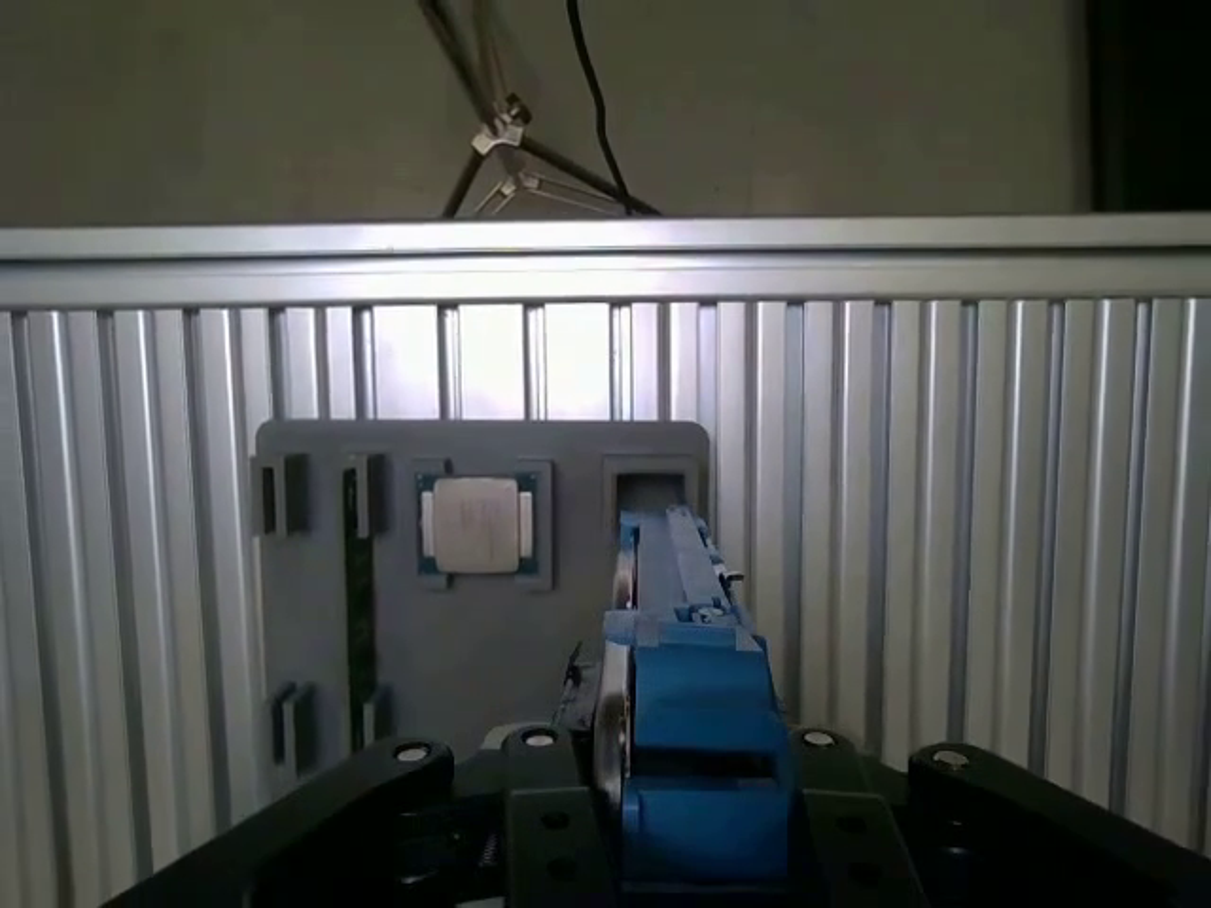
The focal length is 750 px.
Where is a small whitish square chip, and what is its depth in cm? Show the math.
Location: (477, 509)
Endpoints: (424, 525), (521, 525)
Apparent size = 521 - 424 = 97 px
Actual size ≈ 4.2 cm
Distance from the camera = focal length * actual size / apparent size = 750 * 4.2 / 97 = 32.5 cm
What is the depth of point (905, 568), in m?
0.349
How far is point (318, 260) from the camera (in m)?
0.342
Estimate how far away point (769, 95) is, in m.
1.099
